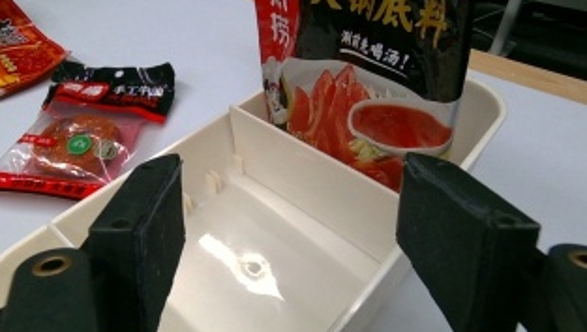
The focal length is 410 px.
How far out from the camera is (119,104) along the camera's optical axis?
325 mm

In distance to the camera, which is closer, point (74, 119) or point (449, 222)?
point (449, 222)

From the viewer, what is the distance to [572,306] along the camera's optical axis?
6.0 cm

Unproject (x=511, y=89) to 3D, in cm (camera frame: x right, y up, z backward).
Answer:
(18.6, 6.7, -36.7)

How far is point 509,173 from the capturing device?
29.5 centimetres

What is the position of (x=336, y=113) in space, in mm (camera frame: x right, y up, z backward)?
(22, 27, -211)

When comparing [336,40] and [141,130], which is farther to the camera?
[141,130]

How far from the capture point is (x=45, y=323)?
51 mm

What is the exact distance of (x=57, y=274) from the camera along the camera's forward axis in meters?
0.061

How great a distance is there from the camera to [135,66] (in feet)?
1.290

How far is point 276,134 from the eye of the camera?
228 millimetres

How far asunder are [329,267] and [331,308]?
24 millimetres

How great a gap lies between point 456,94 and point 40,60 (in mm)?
397

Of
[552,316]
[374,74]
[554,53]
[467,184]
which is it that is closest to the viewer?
[552,316]

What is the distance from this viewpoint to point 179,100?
35.4 cm

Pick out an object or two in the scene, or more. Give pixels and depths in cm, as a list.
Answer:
- dark soup-base bag (366, 21): 18.2 cm

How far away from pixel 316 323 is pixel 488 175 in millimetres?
165

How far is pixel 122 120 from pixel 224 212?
124 mm
